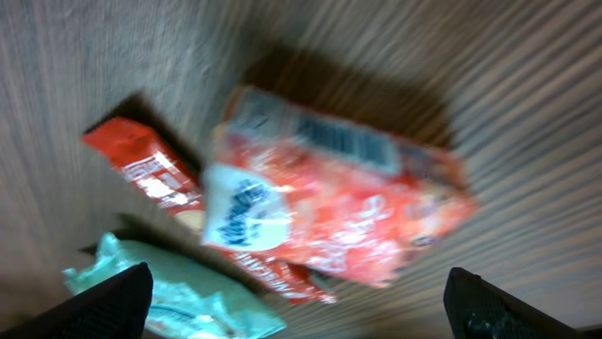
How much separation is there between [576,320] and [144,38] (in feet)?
0.926

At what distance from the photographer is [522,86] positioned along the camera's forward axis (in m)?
0.082

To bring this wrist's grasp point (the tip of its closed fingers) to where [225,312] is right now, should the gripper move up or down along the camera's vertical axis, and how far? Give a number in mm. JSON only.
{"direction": "down", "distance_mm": 54}

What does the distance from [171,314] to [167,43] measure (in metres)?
0.172

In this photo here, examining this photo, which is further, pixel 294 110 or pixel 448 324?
pixel 448 324

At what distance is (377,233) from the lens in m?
0.086

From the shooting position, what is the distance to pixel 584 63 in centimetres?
7.6

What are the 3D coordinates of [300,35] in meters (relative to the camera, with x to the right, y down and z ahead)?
(0.001, -0.034, 0.078)

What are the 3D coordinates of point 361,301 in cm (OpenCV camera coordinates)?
(4.4, 9.3, 21.1)

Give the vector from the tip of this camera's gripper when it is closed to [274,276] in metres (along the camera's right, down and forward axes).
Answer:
(-0.013, 0.025, 0.073)

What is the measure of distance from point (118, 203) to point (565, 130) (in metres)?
0.181

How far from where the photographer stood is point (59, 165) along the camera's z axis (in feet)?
0.434

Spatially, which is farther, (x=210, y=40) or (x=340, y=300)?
(x=340, y=300)

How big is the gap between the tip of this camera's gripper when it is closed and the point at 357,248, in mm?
21

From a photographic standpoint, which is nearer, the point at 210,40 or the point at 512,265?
the point at 210,40

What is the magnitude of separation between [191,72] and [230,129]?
27mm

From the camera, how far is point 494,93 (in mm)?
84

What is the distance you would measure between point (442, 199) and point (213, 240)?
0.226 ft

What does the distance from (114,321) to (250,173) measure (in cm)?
5.1

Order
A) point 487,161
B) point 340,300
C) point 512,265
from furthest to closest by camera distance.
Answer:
point 340,300, point 512,265, point 487,161

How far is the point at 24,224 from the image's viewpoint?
180 millimetres

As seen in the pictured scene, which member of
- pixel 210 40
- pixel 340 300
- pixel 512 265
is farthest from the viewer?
pixel 340 300

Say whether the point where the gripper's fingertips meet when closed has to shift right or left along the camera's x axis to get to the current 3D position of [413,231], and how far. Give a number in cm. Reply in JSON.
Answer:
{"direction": "right", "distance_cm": 3.2}

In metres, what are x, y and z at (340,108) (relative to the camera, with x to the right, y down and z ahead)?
(0.013, -0.018, 0.093)

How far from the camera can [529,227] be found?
12.8 cm

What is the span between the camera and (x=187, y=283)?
0.174m

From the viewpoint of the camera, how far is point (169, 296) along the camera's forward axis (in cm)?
17.3
